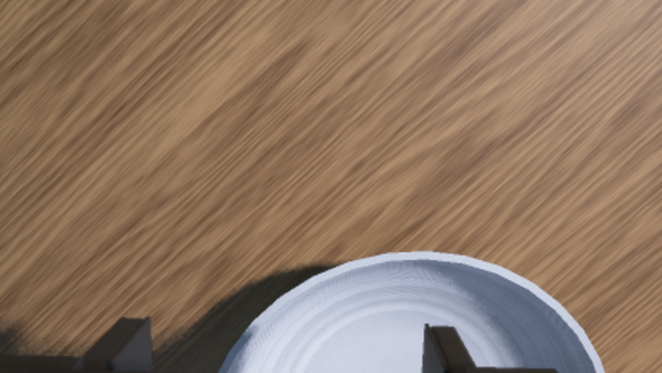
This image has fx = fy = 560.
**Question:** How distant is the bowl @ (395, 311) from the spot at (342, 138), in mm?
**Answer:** I get 77 mm.

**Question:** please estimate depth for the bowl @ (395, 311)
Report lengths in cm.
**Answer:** Roughly 23.8 cm.

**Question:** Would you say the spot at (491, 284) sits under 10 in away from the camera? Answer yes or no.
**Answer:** yes

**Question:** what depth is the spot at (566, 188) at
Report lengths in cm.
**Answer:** It's roughly 23.5 cm from the lens.

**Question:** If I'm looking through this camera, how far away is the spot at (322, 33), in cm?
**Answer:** Somewhere near 22.0 cm.

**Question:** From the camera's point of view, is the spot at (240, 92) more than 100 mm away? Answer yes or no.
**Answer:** yes

